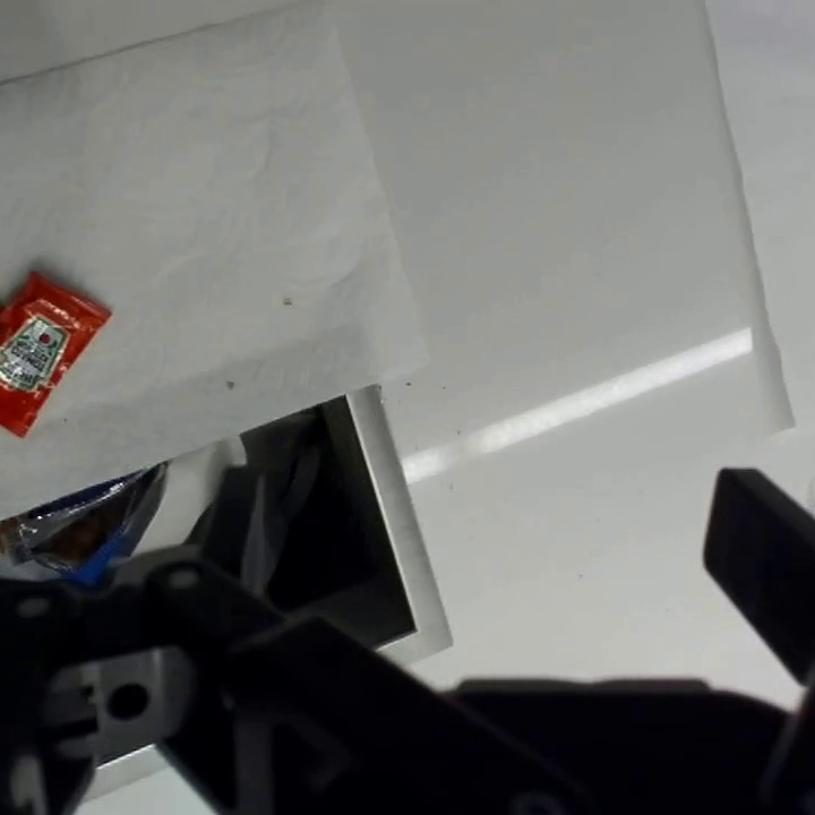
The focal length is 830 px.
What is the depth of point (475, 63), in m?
0.401
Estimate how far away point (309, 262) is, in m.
0.398
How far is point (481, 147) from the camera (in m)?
0.410
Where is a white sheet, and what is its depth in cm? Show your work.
Pixel: (157, 171)
Edges: (4, 84), (124, 471)
Size in pixels = √((124 − 4)² + (471 − 84)²) = 405 px
Real size ≈ 17.7 cm
Depth = focal length × real size / size in pixels = 830 × 17.7 / 405 = 36.3 cm
